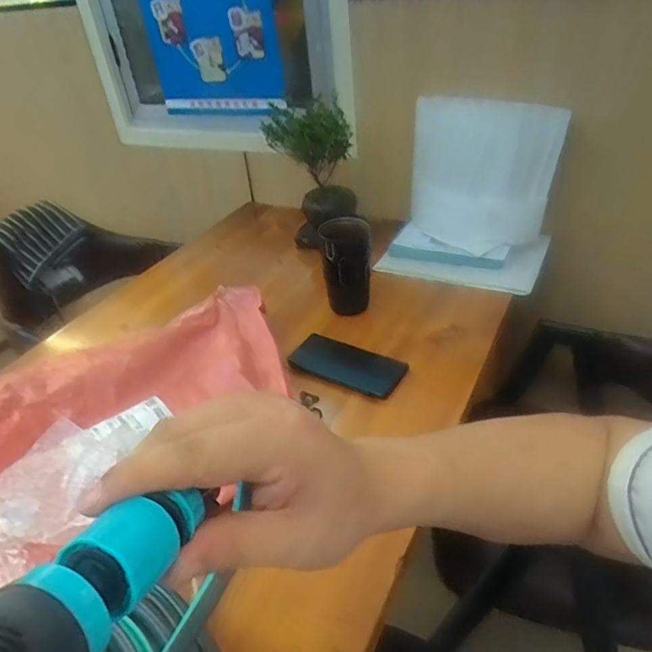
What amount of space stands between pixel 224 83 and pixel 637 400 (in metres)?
1.109

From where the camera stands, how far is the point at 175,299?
5.182 ft

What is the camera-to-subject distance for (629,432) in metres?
0.382

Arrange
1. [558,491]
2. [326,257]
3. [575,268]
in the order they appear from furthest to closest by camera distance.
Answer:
[575,268]
[326,257]
[558,491]

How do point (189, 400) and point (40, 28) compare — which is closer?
point (189, 400)

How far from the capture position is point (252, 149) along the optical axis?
1.216 meters

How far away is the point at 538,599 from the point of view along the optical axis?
0.833 meters

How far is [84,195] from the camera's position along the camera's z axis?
1.768 meters

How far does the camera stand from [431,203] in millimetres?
1042

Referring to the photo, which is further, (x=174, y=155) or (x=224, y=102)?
(x=174, y=155)

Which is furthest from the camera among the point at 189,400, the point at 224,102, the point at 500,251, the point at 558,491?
the point at 224,102

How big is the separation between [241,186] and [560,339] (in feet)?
2.697

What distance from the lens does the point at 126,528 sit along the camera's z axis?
7.55 inches

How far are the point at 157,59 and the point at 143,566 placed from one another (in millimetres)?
1326

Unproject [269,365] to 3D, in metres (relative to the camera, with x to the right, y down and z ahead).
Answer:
(-0.077, 0.054, 0.720)

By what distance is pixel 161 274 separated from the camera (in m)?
1.537

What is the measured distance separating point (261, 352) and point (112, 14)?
998 mm

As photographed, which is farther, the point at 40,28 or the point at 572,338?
the point at 40,28

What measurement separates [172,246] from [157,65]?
472 millimetres

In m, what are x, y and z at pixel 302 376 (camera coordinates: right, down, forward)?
(-0.034, 0.072, 0.753)

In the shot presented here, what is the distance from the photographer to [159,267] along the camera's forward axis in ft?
5.017

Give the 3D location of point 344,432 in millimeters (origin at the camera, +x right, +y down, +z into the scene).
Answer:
(25, 145, 714)

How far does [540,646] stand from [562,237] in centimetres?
84.7
